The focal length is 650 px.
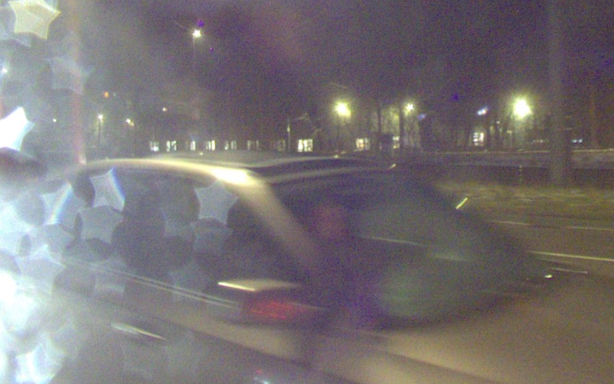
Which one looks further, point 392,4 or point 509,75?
point 392,4

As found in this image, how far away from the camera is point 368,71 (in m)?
62.1

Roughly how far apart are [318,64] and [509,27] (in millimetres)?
16834

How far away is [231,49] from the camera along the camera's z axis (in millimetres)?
61181

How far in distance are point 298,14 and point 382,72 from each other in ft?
46.5

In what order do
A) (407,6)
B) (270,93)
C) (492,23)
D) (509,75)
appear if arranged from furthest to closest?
(270,93) > (492,23) > (407,6) > (509,75)

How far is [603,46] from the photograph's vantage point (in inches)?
1941

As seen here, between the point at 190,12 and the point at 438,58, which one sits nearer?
the point at 438,58

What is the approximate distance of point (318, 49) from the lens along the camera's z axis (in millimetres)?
64541

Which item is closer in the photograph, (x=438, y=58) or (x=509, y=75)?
(x=509, y=75)

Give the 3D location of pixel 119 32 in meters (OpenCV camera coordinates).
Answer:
(-20.08, -16.56, 67.19)

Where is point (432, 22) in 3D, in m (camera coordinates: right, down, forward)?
(10.00, -13.14, 52.41)

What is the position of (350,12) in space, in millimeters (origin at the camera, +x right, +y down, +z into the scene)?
(3985, -16112, 59788)

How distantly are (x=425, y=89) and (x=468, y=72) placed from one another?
4402 millimetres

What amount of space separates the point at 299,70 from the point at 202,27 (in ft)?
34.5

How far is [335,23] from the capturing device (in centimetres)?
6426

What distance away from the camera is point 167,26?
2593 inches

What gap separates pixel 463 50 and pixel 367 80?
14.9 m

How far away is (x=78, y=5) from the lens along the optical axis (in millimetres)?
7818

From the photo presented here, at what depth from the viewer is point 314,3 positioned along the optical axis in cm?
6250

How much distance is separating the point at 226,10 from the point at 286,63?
27.2ft

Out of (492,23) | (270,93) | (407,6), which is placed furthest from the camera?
(270,93)

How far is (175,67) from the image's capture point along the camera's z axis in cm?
6678
